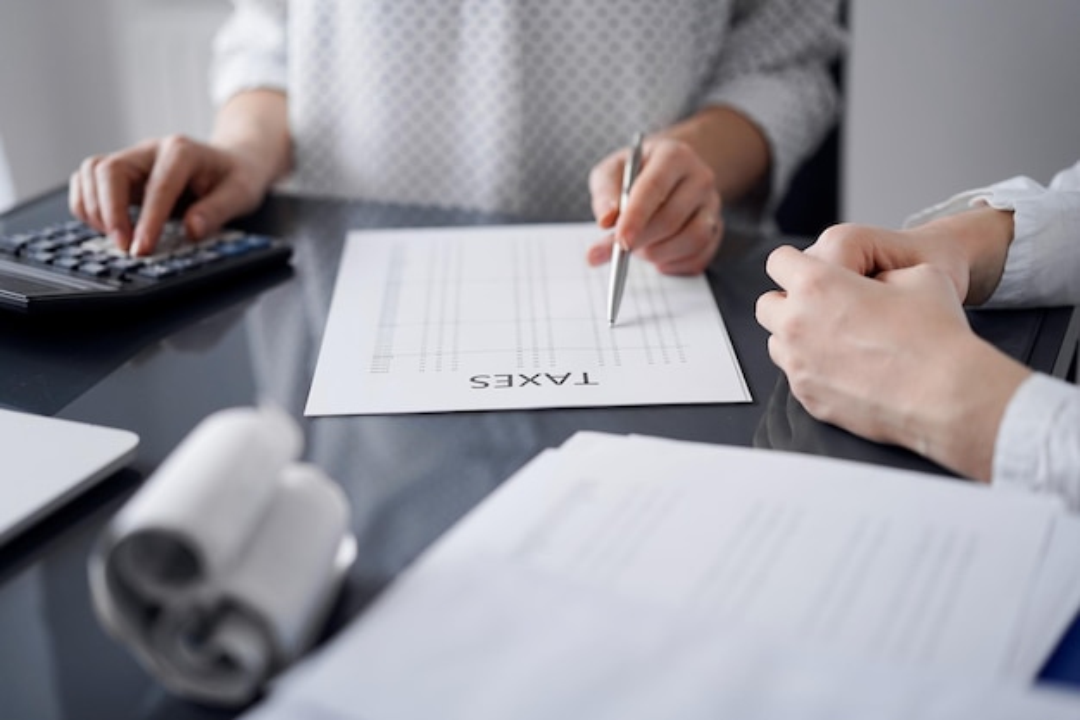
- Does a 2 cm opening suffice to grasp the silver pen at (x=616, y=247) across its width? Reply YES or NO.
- YES.
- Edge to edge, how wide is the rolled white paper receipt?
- Roughly 8.4 cm.
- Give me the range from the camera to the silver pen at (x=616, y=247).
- Roughly 97.7 cm.
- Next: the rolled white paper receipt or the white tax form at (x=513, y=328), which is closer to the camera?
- The rolled white paper receipt.
